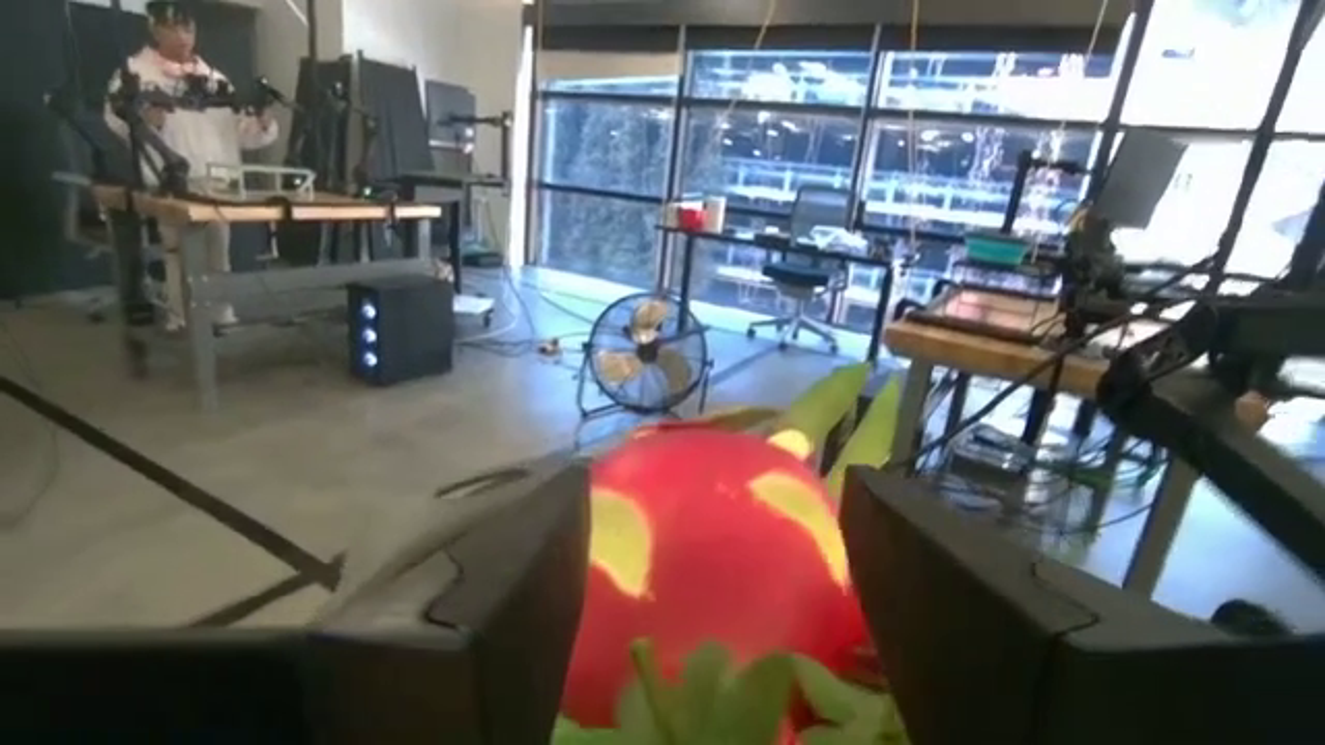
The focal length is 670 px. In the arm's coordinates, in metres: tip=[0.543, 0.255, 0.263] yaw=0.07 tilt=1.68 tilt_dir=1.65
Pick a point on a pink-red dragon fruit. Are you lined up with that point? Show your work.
Pink-red dragon fruit: at (715, 547)
Spot straight below the gripper: (711, 641)
Offset right in the image: about 0.000 m
Offset up in the image: about 0.016 m
Image right, in the arm's axes = (cos(yaw), sin(yaw)) = (cos(0.07), sin(0.07)) = (0.998, 0.070)
Image up, in the arm's axes = (-sin(yaw), cos(yaw)) = (-0.070, 0.998)
Move = offset right * image right + offset up * image up = 0.000 * (0.998, 0.070) + 0.016 * (-0.070, 0.998) = (-0.001, 0.016) m
Goal = tip + move = (0.543, 0.255) + (-0.001, 0.016) = (0.542, 0.271) m
Length of the move = sqrt((-0.001)^2 + 0.016^2) = 0.016 m
Lined up (within 0.02 m)? 0.016 < 0.02, so yes
